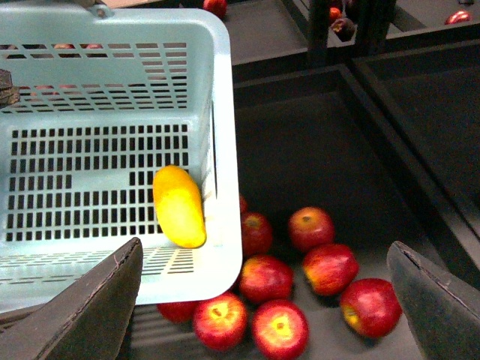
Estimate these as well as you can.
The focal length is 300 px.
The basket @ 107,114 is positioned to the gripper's left.
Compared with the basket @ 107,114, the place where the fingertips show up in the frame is lower.
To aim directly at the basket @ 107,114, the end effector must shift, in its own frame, down.
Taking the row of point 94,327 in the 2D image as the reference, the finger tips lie above it.
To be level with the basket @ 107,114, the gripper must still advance 37 cm.
